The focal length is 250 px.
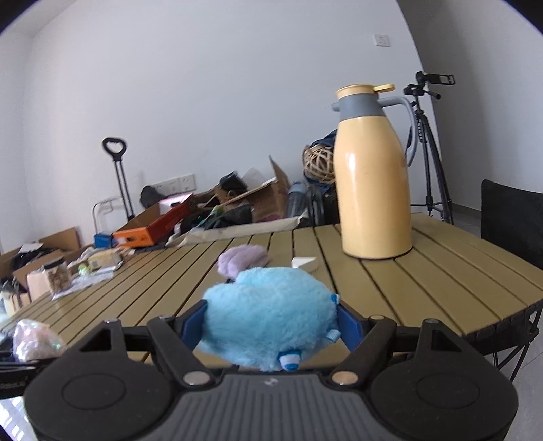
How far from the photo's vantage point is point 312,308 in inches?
4.68

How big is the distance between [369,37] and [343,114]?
119.5cm

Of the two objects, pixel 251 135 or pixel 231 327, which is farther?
pixel 251 135

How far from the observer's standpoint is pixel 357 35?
0.992 metres

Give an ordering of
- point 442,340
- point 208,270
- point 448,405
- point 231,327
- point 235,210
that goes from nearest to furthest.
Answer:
point 448,405
point 442,340
point 231,327
point 208,270
point 235,210

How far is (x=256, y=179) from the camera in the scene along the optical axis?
113.2 cm

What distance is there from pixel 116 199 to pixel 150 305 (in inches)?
48.92

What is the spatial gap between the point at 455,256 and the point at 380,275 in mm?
156

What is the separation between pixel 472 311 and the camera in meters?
0.218

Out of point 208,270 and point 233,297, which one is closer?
point 233,297

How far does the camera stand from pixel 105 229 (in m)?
1.366

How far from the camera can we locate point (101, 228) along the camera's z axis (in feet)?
4.479

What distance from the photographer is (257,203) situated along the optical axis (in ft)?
2.950

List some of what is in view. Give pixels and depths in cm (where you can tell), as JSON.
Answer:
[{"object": "black chair", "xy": [512, 221]}, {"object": "fluffy light-blue plush", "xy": [268, 315], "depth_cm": 11.4}]

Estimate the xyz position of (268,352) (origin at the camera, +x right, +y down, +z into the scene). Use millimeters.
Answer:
(-2, 50, 111)

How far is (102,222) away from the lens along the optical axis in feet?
4.458

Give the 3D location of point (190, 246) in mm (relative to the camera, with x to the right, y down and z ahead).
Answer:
(-255, 7, 753)

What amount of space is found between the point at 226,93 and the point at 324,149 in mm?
603
